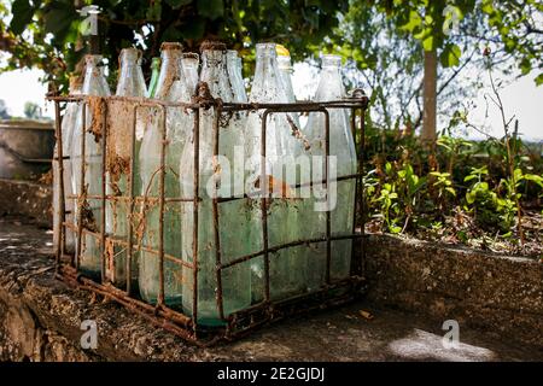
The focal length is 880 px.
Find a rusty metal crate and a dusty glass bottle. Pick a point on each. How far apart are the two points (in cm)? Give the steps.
Rusty metal crate: at (266, 304), depth ≈ 101.6 cm
Dusty glass bottle: at (228, 211), depth ≈ 100.7 cm
Gap in the image plane ≈ 11.5 cm
Depth gap = 101.6 − 100.7 = 0.9 cm
Straight-line distance = √(gap in the image plane² + depth gap²) = √(11.5² + 0.9²) = 11.5 cm
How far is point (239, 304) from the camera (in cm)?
101.9
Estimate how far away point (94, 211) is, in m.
1.167
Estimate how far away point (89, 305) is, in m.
1.114
